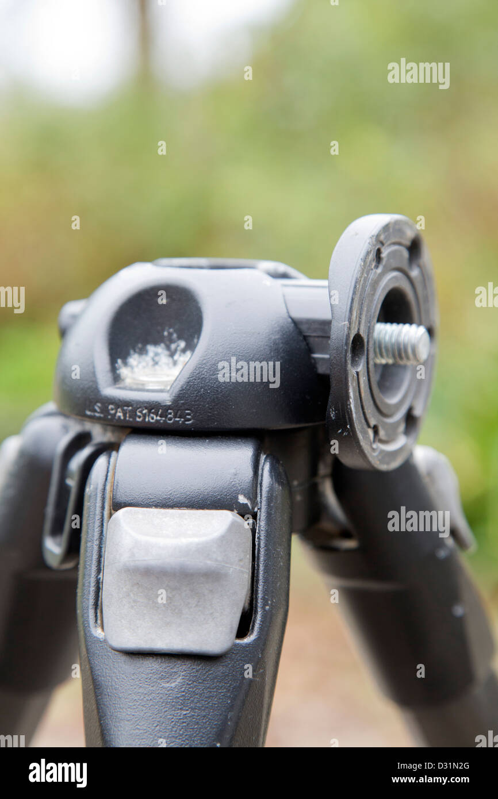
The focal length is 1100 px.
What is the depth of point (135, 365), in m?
0.268
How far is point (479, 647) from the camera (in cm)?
32.8
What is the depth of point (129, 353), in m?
0.269
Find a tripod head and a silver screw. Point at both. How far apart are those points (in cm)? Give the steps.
Tripod head: at (263, 346), depth ≈ 25.3 cm
Silver screw: at (401, 344), depth ≈ 25.3 cm
Offset across the image ≈ 3.2 cm
Depth offset = 25.3 - 25.3 = 0.0 cm
Total distance = sqrt(offset across the image^2 + depth offset^2) = sqrt(3.2^2 + 0.0^2) = 3.2 cm
